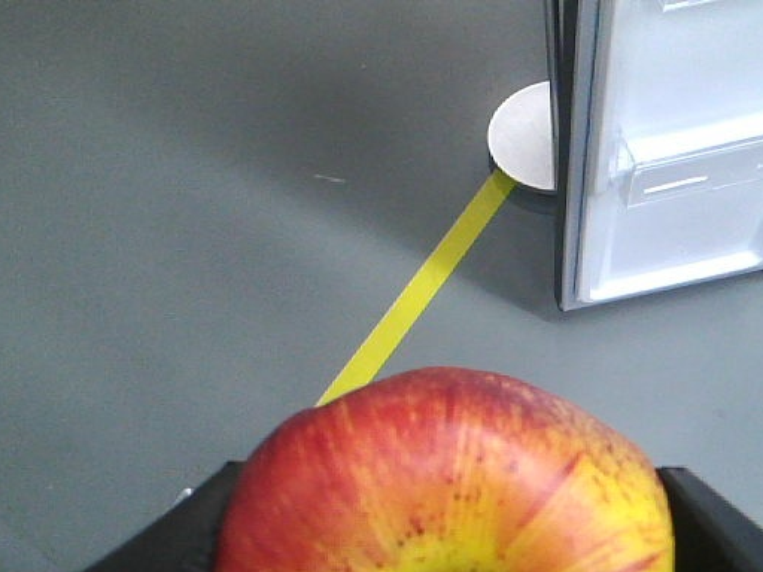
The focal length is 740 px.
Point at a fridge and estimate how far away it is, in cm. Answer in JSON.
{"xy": [735, 134], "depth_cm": 86.4}
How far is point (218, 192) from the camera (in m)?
1.48
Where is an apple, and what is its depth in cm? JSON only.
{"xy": [443, 544], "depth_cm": 9.4}
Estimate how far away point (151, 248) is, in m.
1.43
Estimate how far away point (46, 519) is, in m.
1.18
